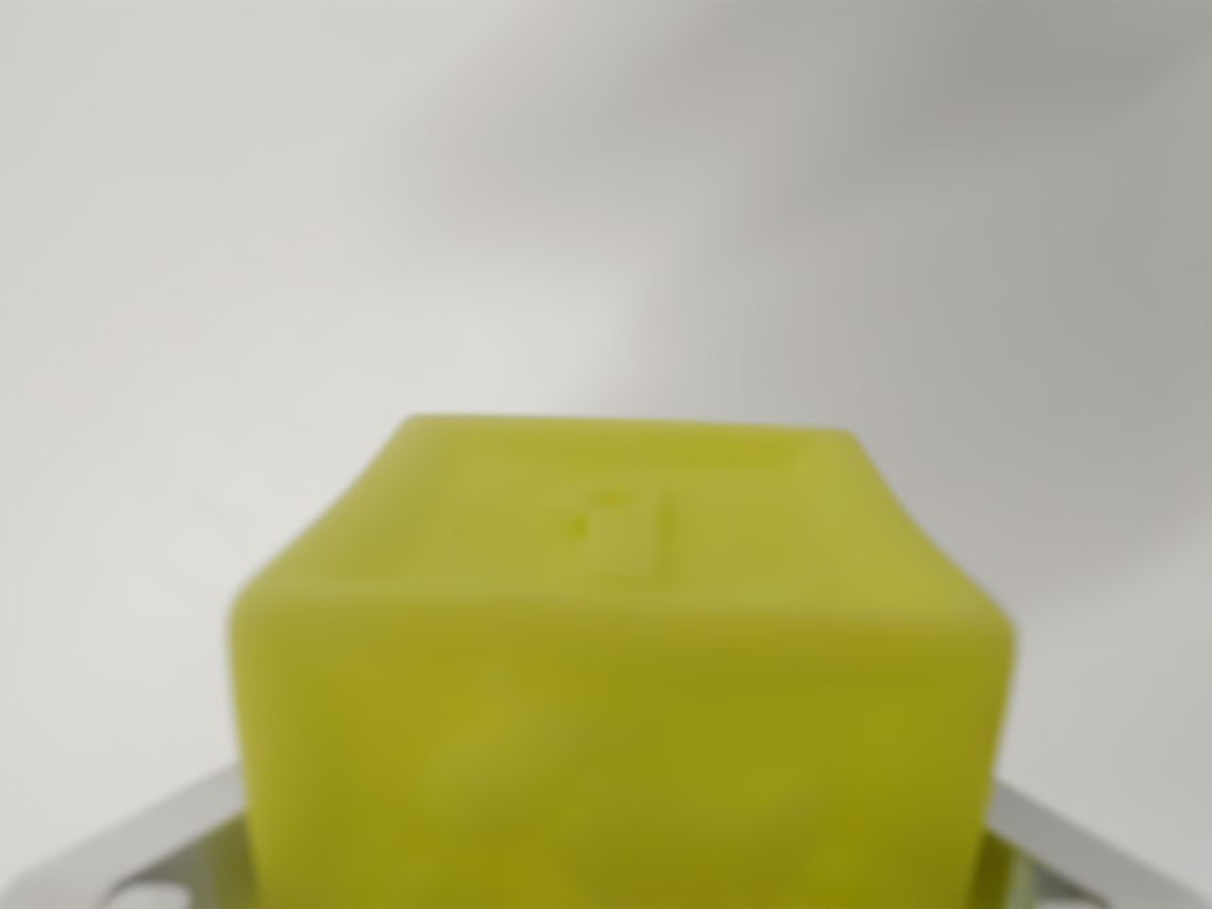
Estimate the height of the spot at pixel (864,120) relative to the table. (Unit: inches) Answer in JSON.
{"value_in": 0.0}
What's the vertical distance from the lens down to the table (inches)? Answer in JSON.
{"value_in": 11.8}
